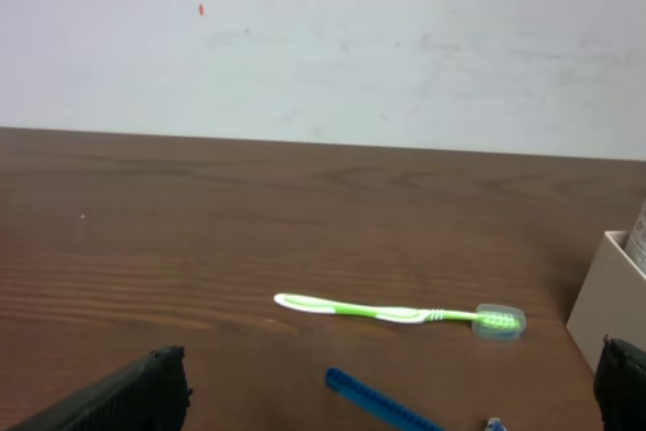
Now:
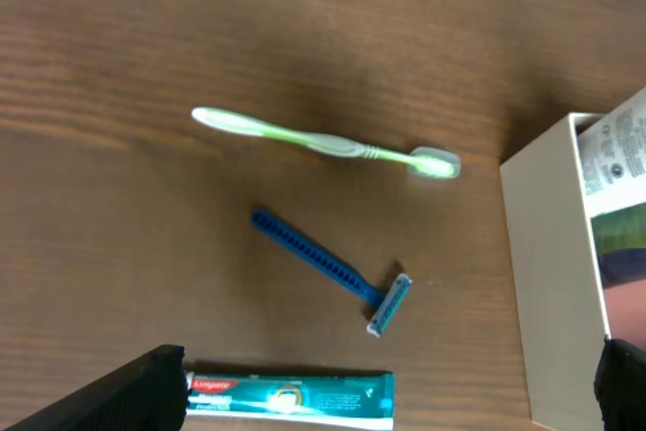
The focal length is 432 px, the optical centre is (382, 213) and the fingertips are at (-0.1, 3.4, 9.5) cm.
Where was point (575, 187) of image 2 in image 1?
[644, 283]
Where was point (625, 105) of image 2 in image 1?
[645, 203]
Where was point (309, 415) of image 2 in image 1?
out of view
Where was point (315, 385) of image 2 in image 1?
out of view
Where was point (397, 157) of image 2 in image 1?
[462, 314]
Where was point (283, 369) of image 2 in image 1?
out of view
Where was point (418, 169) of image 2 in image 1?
[484, 322]
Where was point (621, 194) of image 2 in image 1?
out of view
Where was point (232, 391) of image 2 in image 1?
out of view
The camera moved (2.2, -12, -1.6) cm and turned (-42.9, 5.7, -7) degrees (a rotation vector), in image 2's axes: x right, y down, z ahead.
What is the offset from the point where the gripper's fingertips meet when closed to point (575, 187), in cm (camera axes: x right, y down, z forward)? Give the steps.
Match in image 1: (644, 283)
Lens distortion: small
Corrected for the turn = (644, 283) rotated by (42.9, -5.7, 7) degrees = (631, -32)
Shift in y = -32 − 187 = -219 px
Pixels from centre = -32 − 213 = -245 px
Depth = (focal length × move down − pixels from centre × move ahead) ÷ shift = (432 × (-12) − (-245) × (-1.6)) ÷ (-219) = (-5184 − 392) ÷ (-219) = -5576 ÷ (-219) = 25.5 cm
Right of the camera = (x − centre x) × depth ÷ focal length = (575 − 382) × 25.5 ÷ 432 = 11.4 cm
Down from the camera = (y − centre y) × depth ÷ focal length = (187 − 213) × 25.5 ÷ 432 = -1.5 cm
From the fingertips = (right, down, depth) − fingertips = (11.4, -1.5, 25.5) − (-0.1, 3.4, 9.5) = (11.5, -4.9, 16.0) cm
If I closed now, would that point be between the fingertips? no
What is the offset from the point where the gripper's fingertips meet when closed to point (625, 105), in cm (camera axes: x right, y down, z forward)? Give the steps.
Match in image 1: (645, 203)
Lens distortion: small
Corrected for the turn = (645, 203) rotated by (42.9, -5.7, 7) degrees = (686, -143)
Shift in y = -143 − 105 = -248 px
Pixels from centre = -143 − 213 = -356 px
Depth = (focal length × move down − pixels from centre × move ahead) ÷ shift = (432 × (-12) − (-356) × (-1.6)) ÷ (-248) = (-5184 − 569.6) ÷ (-248) = -5753.6 ÷ (-248) = 23.2 cm
Right of the camera ≈ 13.2 cm
Down from the camera ≈ -5.9 cm
From the fingertips = (right, down, depth) − fingertips = (13.2, -5.9, 23.2) − (-0.1, 3.4, 9.5) = (13.3, -9.3, 13.7) cm
If I closed now, would that point be between the fingertips? no
